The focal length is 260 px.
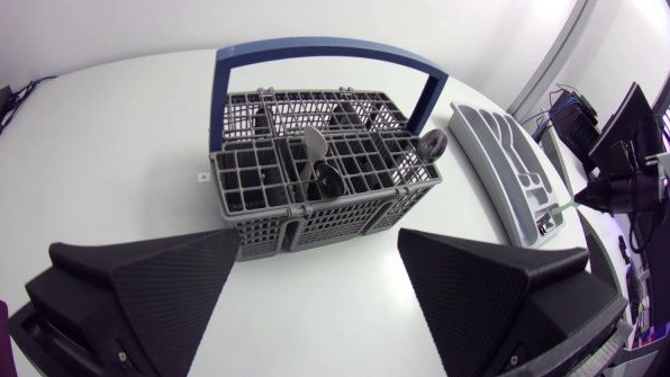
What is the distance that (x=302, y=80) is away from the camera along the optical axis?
1.610 feet

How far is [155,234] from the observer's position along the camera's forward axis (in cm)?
24.8

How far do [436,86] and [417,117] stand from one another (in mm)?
49

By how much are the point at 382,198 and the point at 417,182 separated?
3.9 cm

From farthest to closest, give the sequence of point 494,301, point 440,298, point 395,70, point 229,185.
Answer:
point 395,70 > point 229,185 > point 440,298 > point 494,301

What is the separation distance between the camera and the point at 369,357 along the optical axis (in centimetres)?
24.4

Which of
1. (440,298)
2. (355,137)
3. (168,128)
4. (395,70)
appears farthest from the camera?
(395,70)

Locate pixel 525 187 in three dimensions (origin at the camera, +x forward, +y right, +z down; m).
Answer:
(0.438, 0.412, 0.006)

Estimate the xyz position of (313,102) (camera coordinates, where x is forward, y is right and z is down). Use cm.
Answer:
(26.6, -2.3, -9.3)

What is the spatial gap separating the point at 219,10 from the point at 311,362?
0.66m

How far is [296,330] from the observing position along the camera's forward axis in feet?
0.80

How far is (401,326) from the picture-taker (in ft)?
0.90

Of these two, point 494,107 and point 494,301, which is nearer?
point 494,301

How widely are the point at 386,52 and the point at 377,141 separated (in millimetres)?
109

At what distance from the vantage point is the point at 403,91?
57.8 cm

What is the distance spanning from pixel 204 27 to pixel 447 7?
0.69 meters

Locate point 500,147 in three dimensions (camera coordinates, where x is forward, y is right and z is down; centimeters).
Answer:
(47.7, 37.2, -8.2)

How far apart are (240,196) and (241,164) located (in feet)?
0.10

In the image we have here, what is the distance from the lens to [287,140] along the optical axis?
0.726 ft

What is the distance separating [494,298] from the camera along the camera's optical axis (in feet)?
0.17

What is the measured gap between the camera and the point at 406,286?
0.31m

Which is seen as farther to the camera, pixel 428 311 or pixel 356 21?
pixel 356 21

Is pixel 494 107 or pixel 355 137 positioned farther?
pixel 494 107
